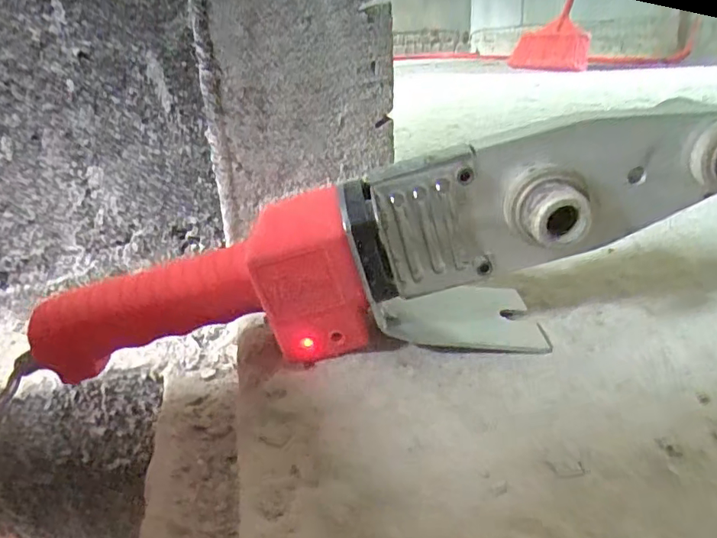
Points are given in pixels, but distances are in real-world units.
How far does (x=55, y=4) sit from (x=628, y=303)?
404 millimetres

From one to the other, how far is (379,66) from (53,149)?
0.245 meters

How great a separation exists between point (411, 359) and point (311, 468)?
2.68 inches

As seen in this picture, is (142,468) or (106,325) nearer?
(106,325)

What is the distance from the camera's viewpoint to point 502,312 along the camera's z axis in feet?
0.888

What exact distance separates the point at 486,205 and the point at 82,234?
0.321 metres

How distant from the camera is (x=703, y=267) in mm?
313

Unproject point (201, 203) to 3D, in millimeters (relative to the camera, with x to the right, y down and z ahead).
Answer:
(-123, -51, 419)

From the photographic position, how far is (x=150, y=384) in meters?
0.372

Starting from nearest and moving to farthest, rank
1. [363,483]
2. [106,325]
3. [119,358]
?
[363,483]
[106,325]
[119,358]

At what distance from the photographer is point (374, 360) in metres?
0.245

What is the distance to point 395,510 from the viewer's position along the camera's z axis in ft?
0.550

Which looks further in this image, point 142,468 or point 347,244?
point 142,468

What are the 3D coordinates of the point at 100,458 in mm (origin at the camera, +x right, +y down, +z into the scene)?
(-185, 136, 386)

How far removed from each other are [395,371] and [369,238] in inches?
2.41

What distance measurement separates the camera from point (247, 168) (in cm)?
32.3

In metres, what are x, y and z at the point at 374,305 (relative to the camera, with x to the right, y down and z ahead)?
(0.007, 0.016, 0.239)

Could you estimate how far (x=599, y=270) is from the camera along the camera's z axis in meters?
0.315

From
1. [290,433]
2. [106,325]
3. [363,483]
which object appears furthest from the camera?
[106,325]

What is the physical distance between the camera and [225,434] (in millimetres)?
296

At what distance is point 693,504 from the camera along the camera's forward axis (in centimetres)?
16.4

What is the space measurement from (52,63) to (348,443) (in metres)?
0.336

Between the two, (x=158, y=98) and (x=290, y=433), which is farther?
(x=158, y=98)
